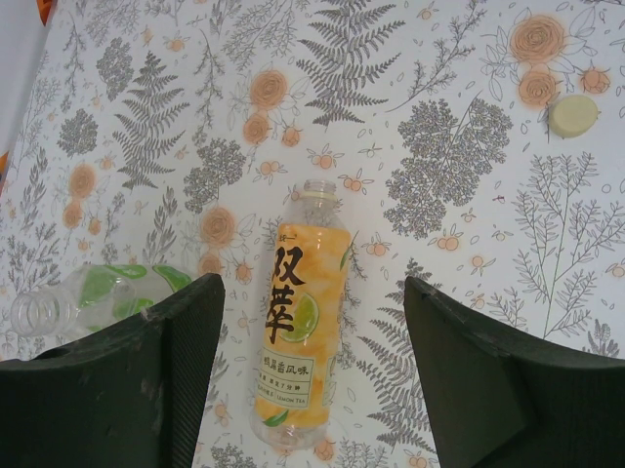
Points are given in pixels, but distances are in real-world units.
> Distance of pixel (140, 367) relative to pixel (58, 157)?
They're about 48.6 cm apart.
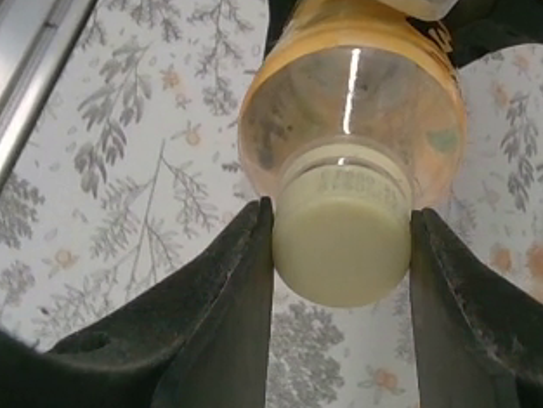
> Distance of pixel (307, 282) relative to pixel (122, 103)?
They're about 31.9 cm apart.
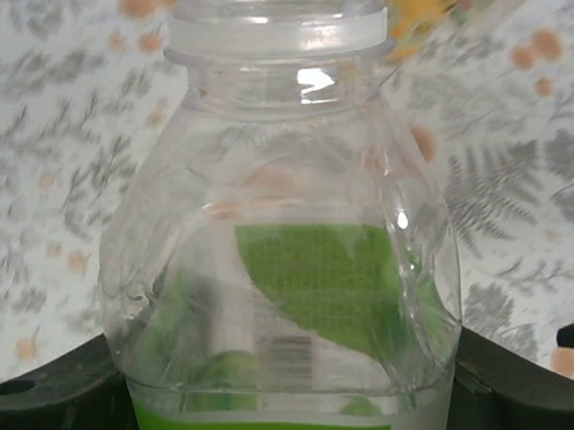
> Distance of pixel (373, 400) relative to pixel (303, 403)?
They're about 1.0 cm apart.
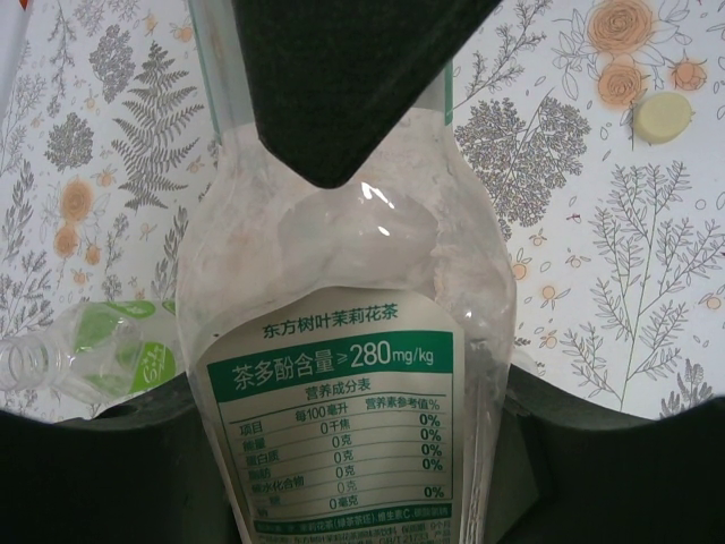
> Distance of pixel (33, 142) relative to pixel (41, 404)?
They're about 26.7 cm apart.
